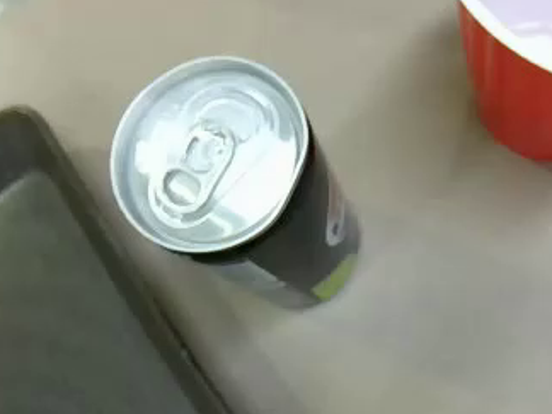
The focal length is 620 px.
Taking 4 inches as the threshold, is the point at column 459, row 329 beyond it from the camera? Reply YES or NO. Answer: YES.
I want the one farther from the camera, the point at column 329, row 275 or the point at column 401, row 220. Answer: point at column 401, row 220
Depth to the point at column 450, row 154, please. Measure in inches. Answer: 9.7
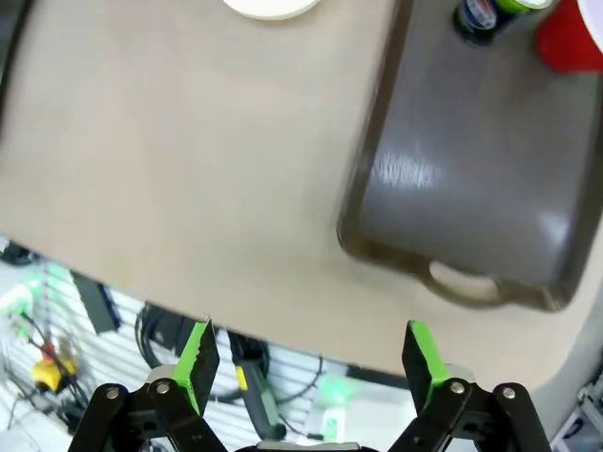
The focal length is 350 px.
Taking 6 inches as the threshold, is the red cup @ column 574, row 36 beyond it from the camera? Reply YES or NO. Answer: YES.
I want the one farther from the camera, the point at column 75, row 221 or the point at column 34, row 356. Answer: point at column 34, row 356
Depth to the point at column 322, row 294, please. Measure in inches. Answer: 14.1
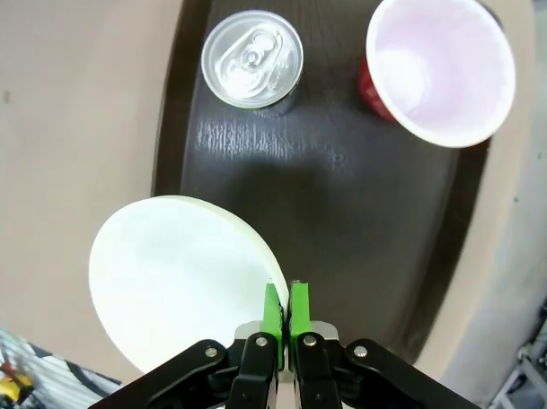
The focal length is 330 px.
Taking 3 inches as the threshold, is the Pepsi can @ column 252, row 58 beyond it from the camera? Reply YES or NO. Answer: YES.
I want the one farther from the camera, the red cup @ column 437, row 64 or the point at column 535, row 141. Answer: point at column 535, row 141
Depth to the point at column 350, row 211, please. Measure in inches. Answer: 11.3
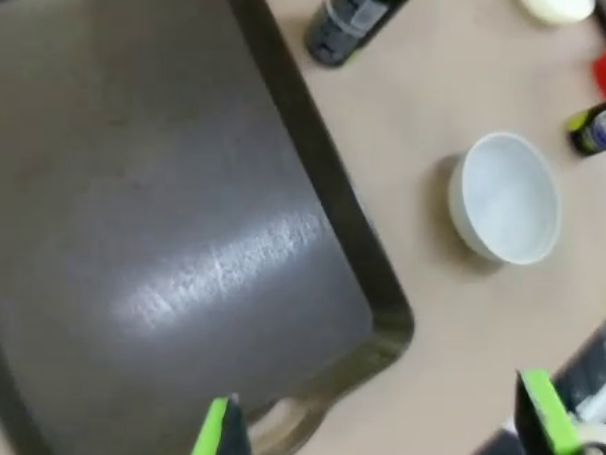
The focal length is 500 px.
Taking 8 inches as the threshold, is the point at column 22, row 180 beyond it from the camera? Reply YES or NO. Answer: YES.
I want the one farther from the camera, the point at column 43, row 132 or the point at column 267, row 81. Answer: point at column 267, row 81
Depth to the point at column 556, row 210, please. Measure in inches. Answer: 16.8
